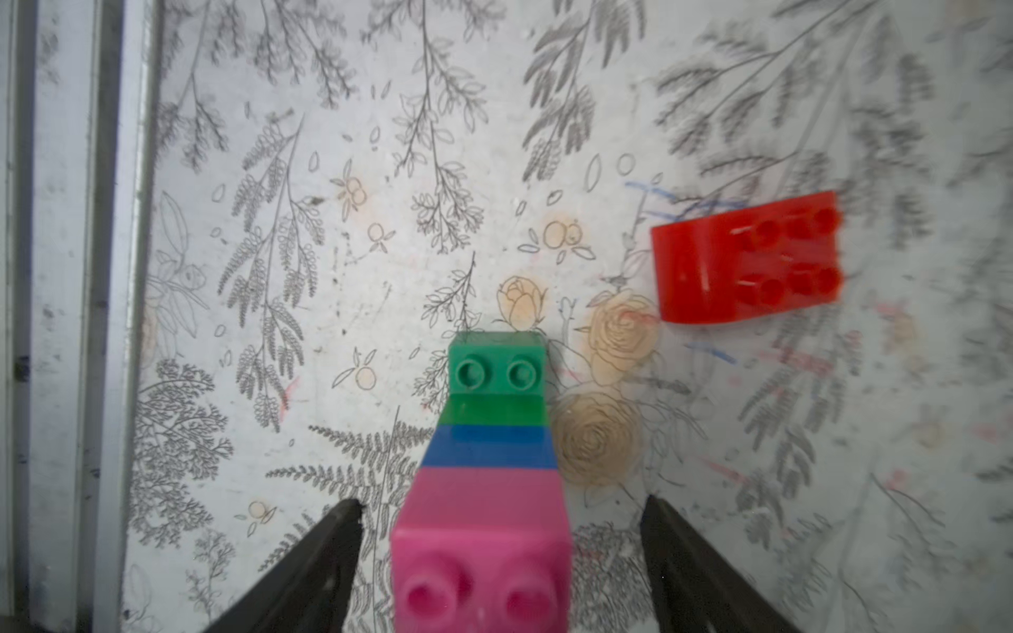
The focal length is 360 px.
[request] Towing the pink studded plastic brick at pixel 481,520 and the red oblong studded brick at pixel 747,259 away from the lens together, is the pink studded plastic brick at pixel 481,520 the trailing one?
[reply] yes
[request] Suppose an object were set at the exact midpoint of the green brick at pixel 497,373 and the red oblong studded brick at pixel 747,259. Would it show up left of the green brick at pixel 497,373 in the image?
[reply] no
[request] If you read the photo like a line of English text, does the red oblong studded brick at pixel 747,259 come before or after the middle?
[reply] after
[request] Rejecting the object shown lower in the frame, which of the blue brick at pixel 494,447 or the red oblong studded brick at pixel 747,259 would be chosen?
[reply] the red oblong studded brick
[request] To crop the blue brick at pixel 494,447 out of the photo while keeping the red oblong studded brick at pixel 747,259, which edge should you trim from: bottom or top?
[reply] bottom
